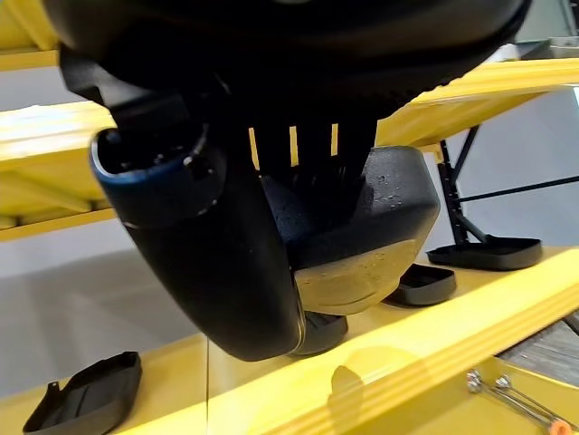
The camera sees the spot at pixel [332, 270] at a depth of 3.6 in.
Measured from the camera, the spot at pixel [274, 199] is 3.8 in away.
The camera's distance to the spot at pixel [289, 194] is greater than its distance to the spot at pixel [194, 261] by 1.2 in.
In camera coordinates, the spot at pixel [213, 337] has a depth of 3.2 in.
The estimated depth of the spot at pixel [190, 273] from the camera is 2.6 in.
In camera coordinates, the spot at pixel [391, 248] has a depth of 3.7 in.
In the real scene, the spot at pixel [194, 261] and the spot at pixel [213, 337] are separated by 1.2 in, point to point.
